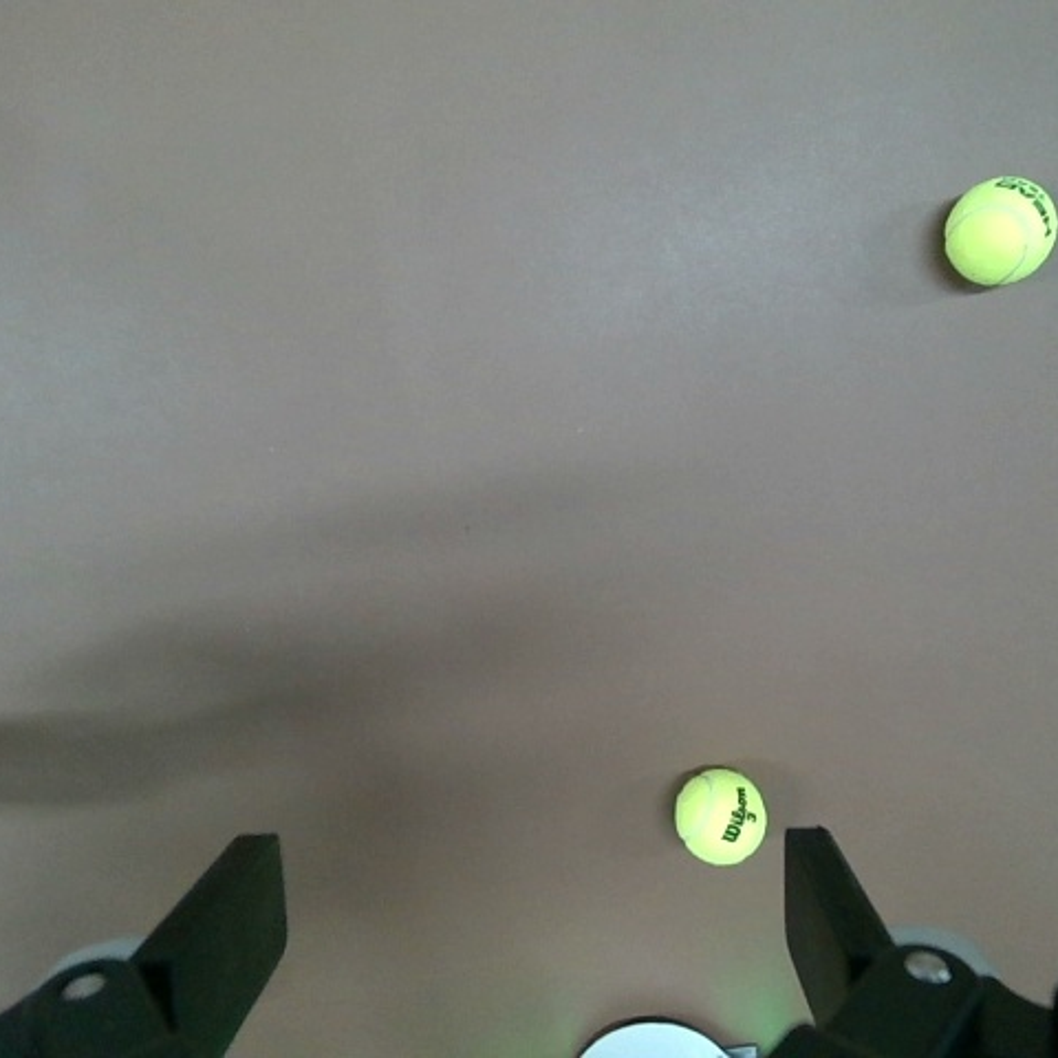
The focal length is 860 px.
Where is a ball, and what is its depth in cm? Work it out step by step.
Location: (999, 230)
Edge pixels: (964, 194), (1038, 267)
Span in pixels = sqrt((1038 - 964)**2 + (267 - 194)**2) = 104 px
Actual span ~ 6.5 cm
Depth = focal length * actual span / span in pixels = 860 * 6.5 / 104 = 53.8 cm
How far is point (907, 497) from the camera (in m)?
0.616
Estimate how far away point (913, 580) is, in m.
0.629
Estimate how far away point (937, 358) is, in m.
0.595
